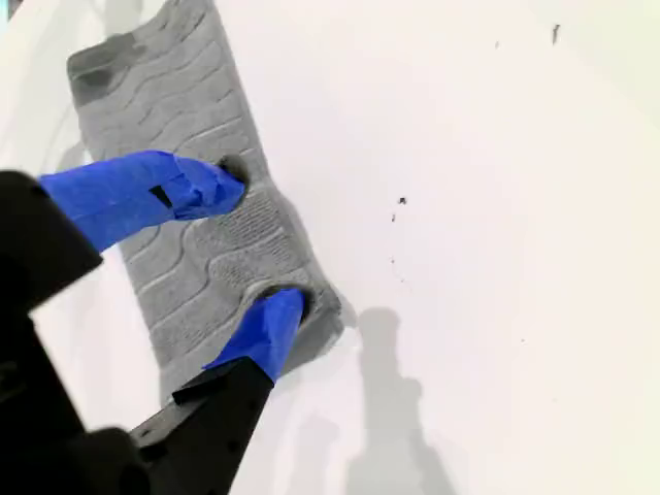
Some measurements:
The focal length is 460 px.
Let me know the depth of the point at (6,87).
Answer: 414 millimeters
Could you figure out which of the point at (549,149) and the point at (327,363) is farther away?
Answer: The point at (327,363)
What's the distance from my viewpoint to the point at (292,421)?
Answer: 216 millimeters
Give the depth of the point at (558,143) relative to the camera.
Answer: 176 millimeters
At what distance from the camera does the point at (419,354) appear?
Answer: 190 millimeters
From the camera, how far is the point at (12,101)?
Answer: 409 millimeters
